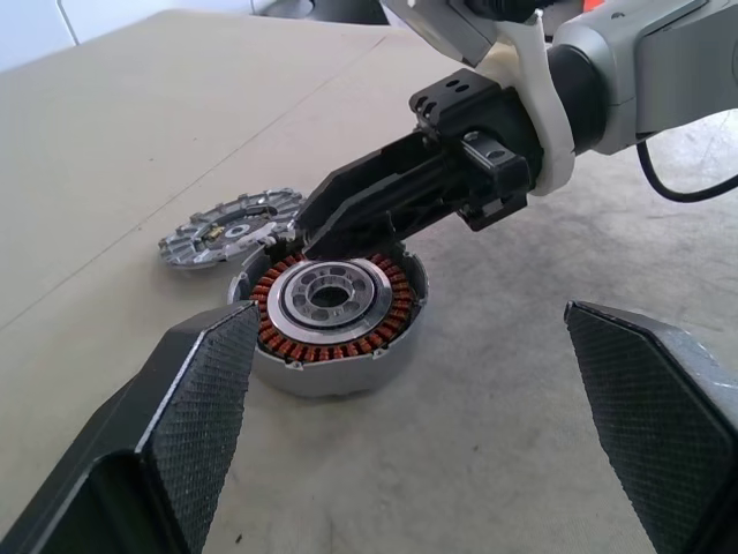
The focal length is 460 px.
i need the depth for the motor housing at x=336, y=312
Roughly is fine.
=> 21 centimeters
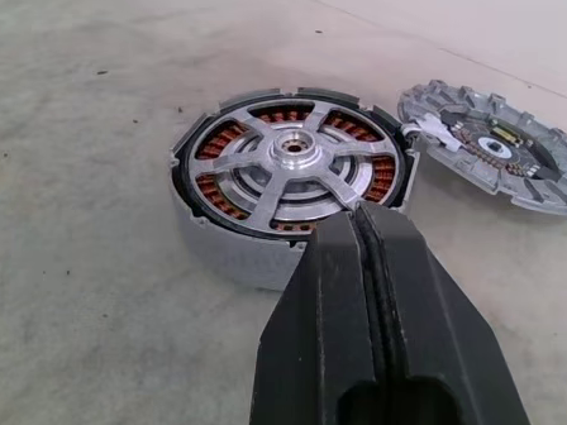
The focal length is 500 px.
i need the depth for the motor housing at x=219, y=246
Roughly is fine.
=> 17 centimeters
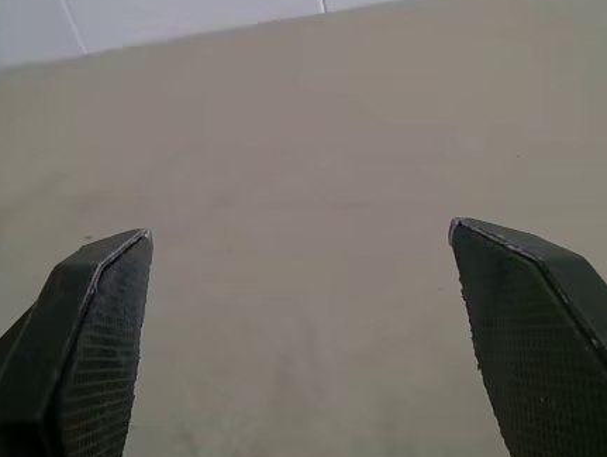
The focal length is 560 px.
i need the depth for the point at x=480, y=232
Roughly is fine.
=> 10 centimeters
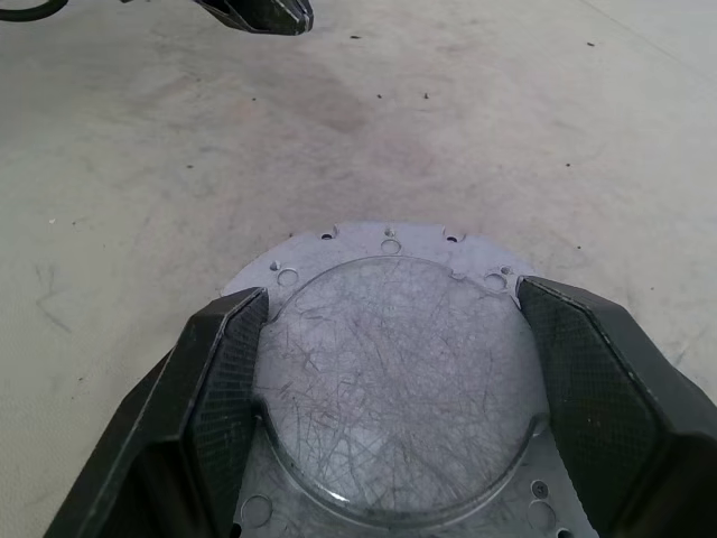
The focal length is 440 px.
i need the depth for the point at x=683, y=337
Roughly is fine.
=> 13 centimeters
